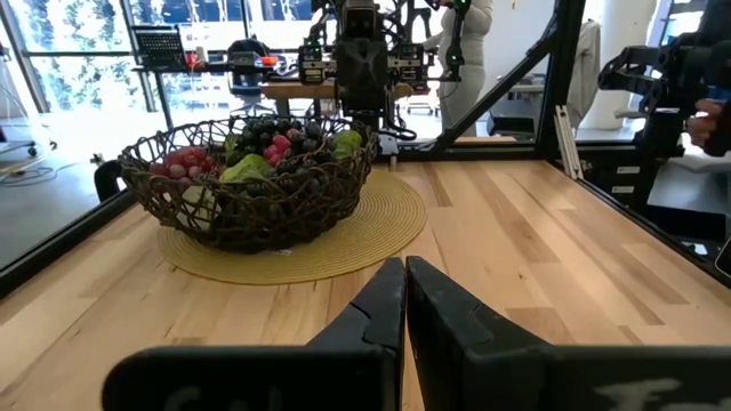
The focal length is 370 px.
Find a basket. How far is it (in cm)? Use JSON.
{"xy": [255, 215], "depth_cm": 37.6}
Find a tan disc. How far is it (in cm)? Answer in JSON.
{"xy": [384, 224], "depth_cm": 49.6}
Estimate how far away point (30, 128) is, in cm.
391.3
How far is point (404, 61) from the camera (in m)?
0.556
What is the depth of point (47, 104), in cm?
398.9
